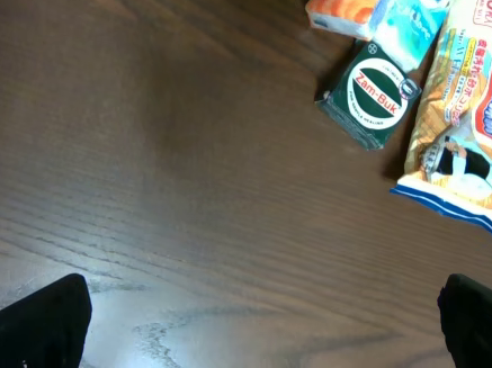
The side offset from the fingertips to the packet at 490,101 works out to 7.5 inches right.
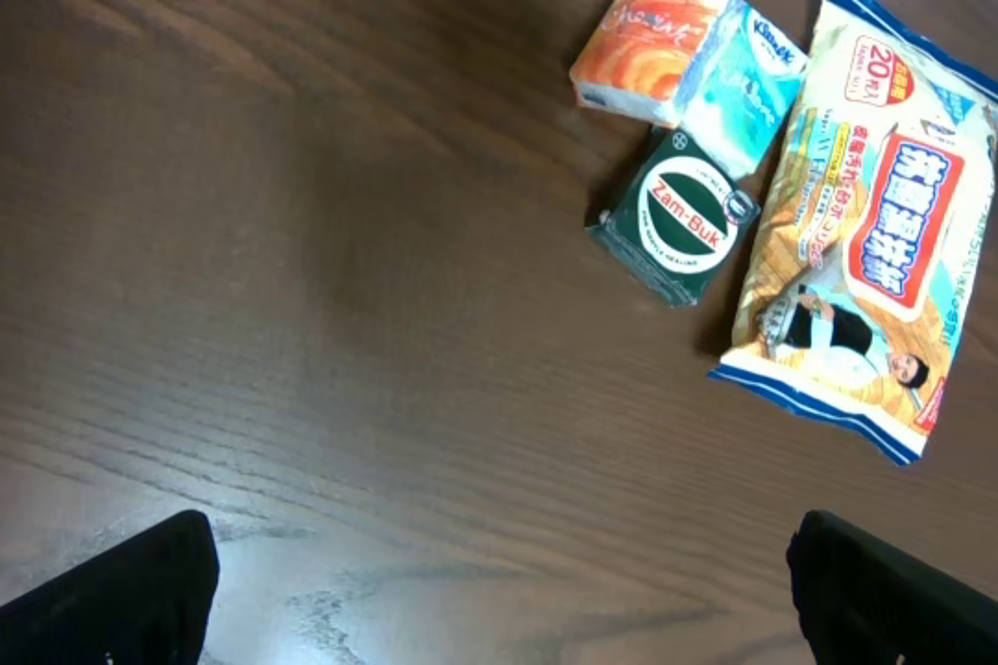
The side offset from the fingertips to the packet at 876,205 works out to 7.6 inches right.
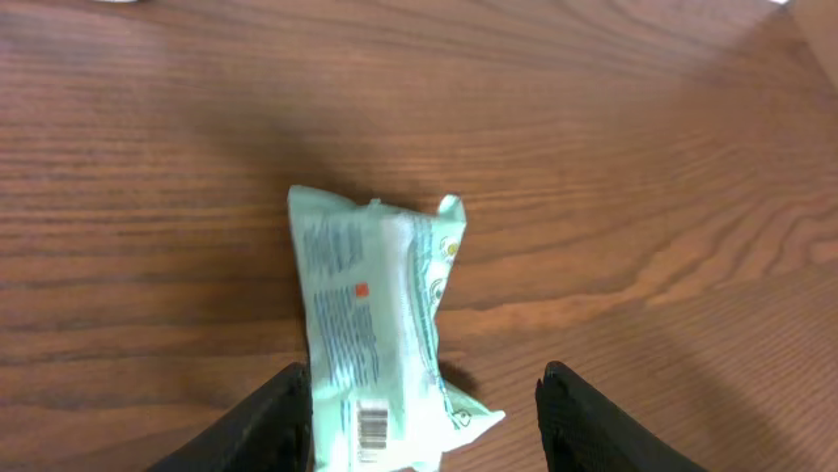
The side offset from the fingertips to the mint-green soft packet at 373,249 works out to 0.7 inches left.
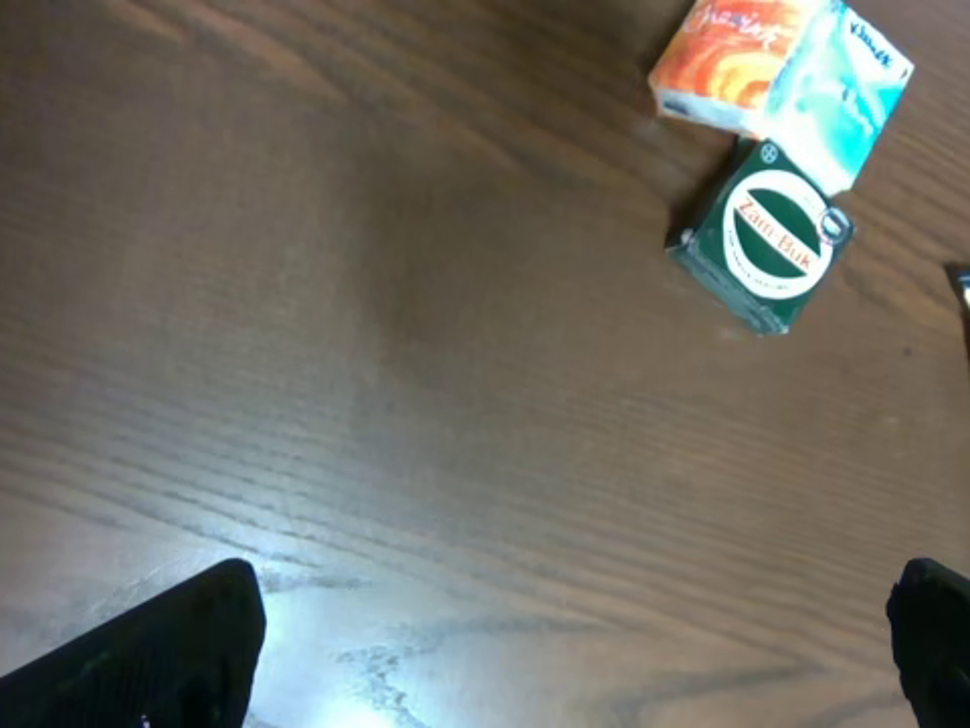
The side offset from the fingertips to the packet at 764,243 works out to 3.3 inches right.
